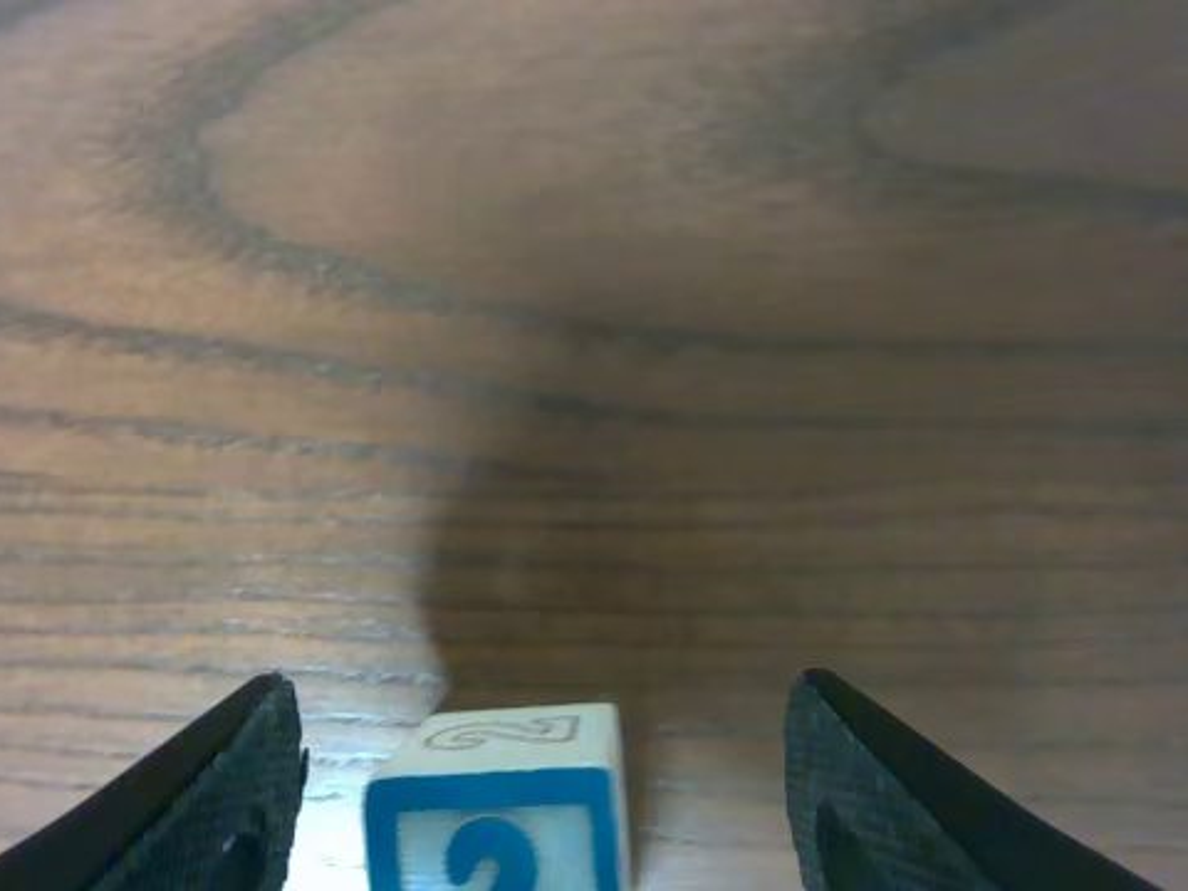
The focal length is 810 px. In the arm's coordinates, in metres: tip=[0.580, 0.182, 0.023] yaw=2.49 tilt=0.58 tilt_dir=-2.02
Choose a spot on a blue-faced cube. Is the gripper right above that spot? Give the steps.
Blue-faced cube: at (493, 803)
Spot straight below the gripper: (530, 737)
Gap right in the image ≈ -0.004 m
Gap up in the image ≈ -0.005 m
Image right, in the arm's axes = (cos(yaw), sin(yaw)) = (cos(2.49), sin(2.49)) = (-0.795, 0.606)
Image up, in the arm's axes = (-sin(yaw), cos(yaw)) = (-0.606, -0.795)
Move = gap right × image right + gap up × image up = -0.004 × (-0.795, 0.606) + (-0.005) × (-0.606, -0.795) = (0.006, 0.002) m
Goal = tip + move = (0.580, 0.182) + (0.006, 0.002) = (0.586, 0.184) m
Length of the move = √(0.006² + 0.002²) = 0.006 m
Lined up (within 0.02 m)? 0.006 < 0.02, so yes
